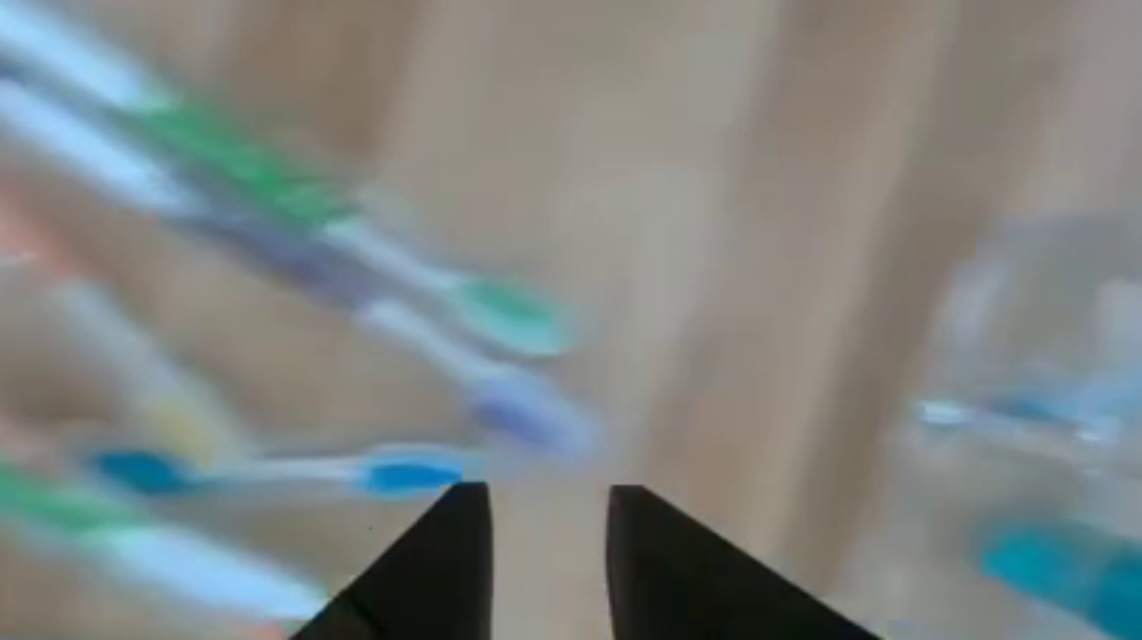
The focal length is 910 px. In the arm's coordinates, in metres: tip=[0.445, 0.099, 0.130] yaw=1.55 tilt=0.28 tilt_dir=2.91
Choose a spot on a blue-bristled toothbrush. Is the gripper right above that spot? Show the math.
Blue-bristled toothbrush: pixel (523, 407)
Spot straight below the gripper: (468, 389)
Gap right in the image ~ 0.015 m
Gap up in the image ~ -0.005 m
Image right, in the arm's axes = (cos(yaw), sin(yaw)) = (cos(1.55), sin(1.55)) = (0.021, 1.000)
Image up, in the arm's axes = (-sin(yaw), cos(yaw)) = (-1.000, 0.021)
Move = gap right * image right + gap up * image up = 0.015 * (0.021, 1.000) + (-0.005) * (-1.000, 0.021) = (0.005, 0.015) m
New position = tip + move = (0.445, 0.099) + (0.005, 0.015) = (0.450, 0.114) m
Length of the move = sqrt(0.005**2 + 0.015**2) = 0.016 m
Lined up (within 0.02 m)? 0.016 < 0.02, so yes
